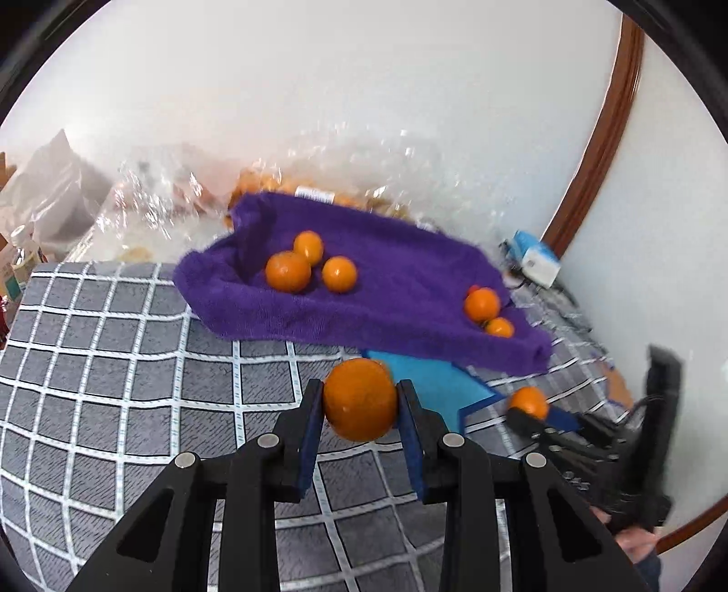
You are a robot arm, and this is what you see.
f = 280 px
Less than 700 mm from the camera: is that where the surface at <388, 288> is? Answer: yep
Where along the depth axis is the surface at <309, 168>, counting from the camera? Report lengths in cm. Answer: I'd estimate 37.7 cm.
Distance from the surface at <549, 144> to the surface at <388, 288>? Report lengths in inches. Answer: That's roughly 22.3 in.
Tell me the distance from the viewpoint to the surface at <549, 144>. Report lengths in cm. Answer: Approximately 44.4 cm.
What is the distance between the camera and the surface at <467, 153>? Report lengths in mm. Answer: Its depth is about 456 mm.
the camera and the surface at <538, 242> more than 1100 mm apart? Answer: nope
